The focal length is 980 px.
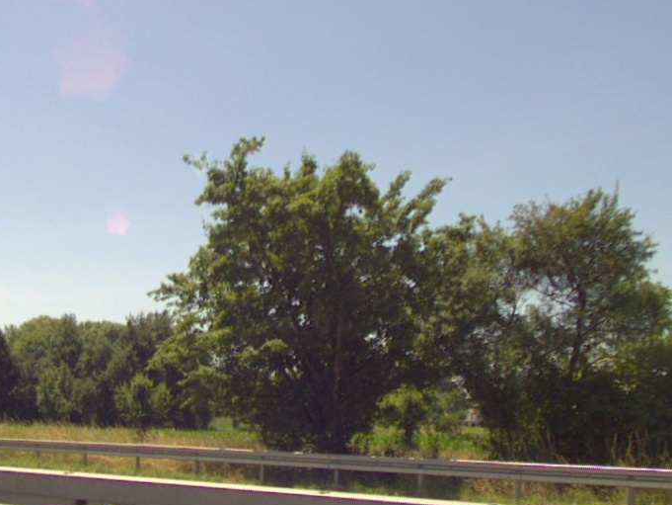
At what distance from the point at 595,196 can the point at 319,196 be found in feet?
19.1

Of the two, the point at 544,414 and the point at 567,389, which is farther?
the point at 544,414

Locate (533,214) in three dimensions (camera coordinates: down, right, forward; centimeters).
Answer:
(-72, 417, 2310)

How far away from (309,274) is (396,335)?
8.36 feet

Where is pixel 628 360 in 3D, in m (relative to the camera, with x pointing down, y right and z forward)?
(2.38, 6.27, 23.23)

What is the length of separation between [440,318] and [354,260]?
247 centimetres

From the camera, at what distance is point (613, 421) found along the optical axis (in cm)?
2201

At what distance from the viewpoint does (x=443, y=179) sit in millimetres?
25591

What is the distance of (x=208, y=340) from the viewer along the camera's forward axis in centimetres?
2440

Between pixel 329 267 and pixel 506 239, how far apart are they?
4010 millimetres

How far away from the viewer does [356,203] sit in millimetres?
23767

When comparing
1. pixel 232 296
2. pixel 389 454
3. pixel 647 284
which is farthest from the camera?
pixel 232 296

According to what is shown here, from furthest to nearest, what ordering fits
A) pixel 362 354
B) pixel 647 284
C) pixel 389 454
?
pixel 362 354, pixel 389 454, pixel 647 284

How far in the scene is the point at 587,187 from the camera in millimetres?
22385

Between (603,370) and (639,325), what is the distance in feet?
3.79

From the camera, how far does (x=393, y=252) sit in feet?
84.4

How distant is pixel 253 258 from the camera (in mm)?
25677

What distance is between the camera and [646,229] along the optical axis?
2278 centimetres

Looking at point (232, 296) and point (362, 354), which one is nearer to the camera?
point (362, 354)

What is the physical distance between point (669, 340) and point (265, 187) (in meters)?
9.88

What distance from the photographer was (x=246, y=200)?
25617 mm

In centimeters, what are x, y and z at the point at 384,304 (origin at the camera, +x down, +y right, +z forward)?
(119, 109, 2372)
